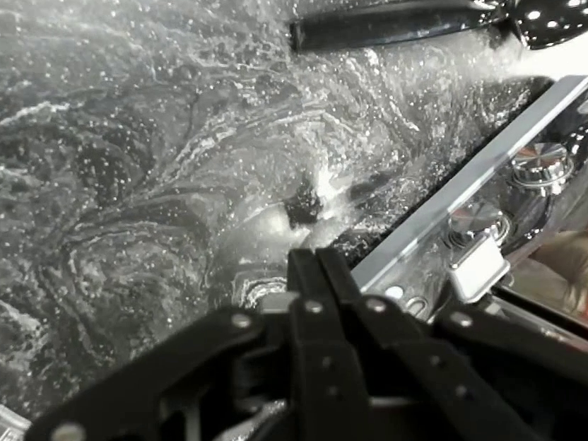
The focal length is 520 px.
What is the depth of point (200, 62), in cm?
25.7
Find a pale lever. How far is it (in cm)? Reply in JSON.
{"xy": [477, 268], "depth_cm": 25.6}
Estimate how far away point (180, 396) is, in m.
0.098
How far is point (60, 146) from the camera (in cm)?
23.7
